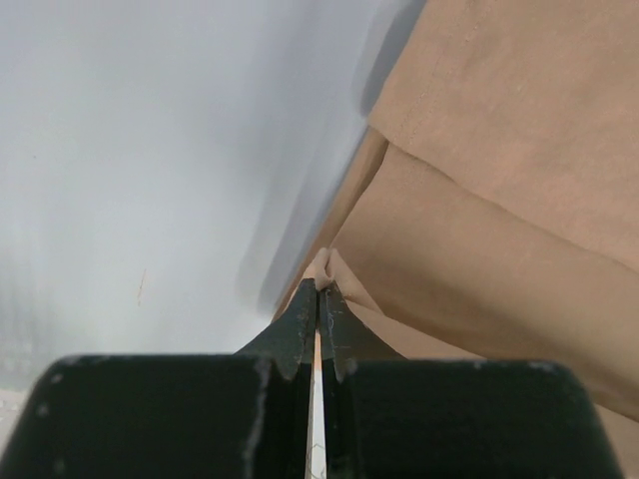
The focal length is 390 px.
Q: Give an estimate of the distance between the spot at pixel 116,279 and the spot at pixel 130,261. Give it in cm. Number only.
A: 1.6
Q: Say the depth of the spot at pixel 286,324. Give it in cm. Number only.
A: 9.4
Q: Depth ordering question: the spot at pixel 130,261 in front of the spot at pixel 339,310 relative to the camera? Yes or no?
A: No
Q: Could you check if the spot at pixel 165,273 is closer to the camera than 30 centimeters? Yes or no?
A: Yes
Q: Give the depth of the spot at pixel 116,279 relative to the camera. Give it in cm. Number only.
A: 22.1
Q: What's the depth to the spot at pixel 416,171, in cm? Number only.
A: 18.4
Q: Under 10 centimeters from the camera, the spot at pixel 566,166? Yes or no?
A: No
Q: Measure how far the spot at pixel 566,166 and the spot at pixel 339,310 are from each other. Give it in cm. Number only.
A: 14.2
